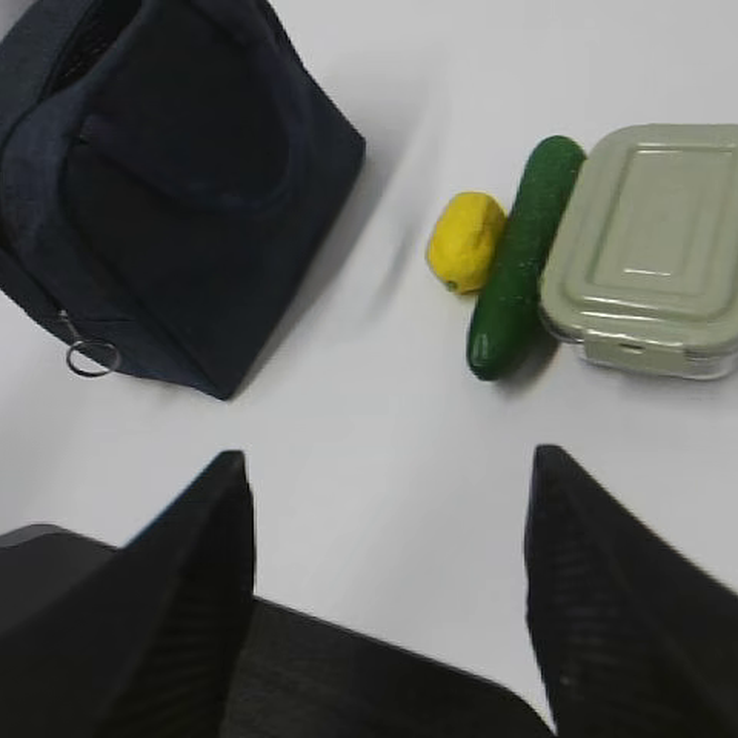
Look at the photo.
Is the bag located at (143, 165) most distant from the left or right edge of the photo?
Right.
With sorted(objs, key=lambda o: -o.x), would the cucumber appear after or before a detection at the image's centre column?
Before.
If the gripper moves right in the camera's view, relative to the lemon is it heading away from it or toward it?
Toward it.
